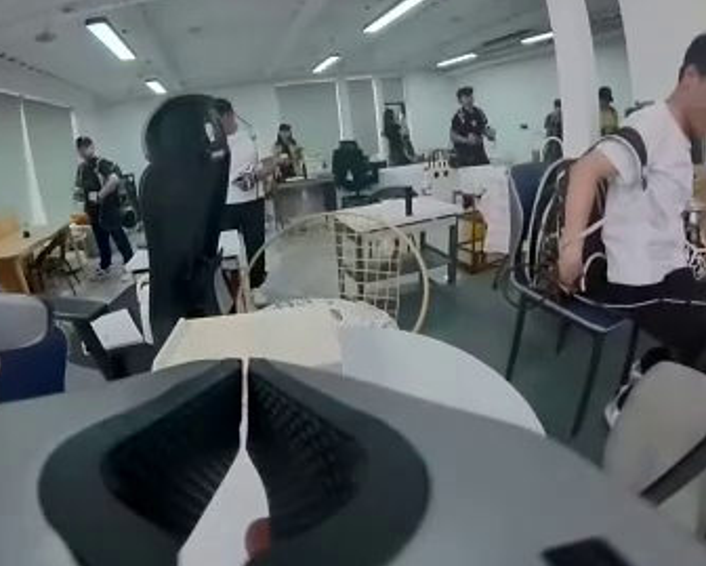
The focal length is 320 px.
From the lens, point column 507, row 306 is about 1.90 m away.
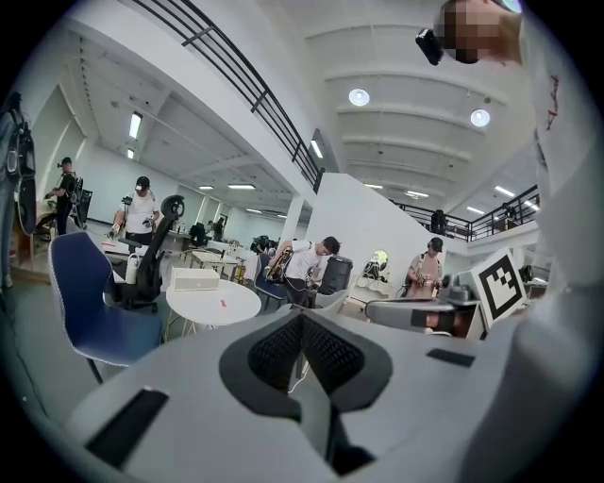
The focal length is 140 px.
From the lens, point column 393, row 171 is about 6.00 m away.
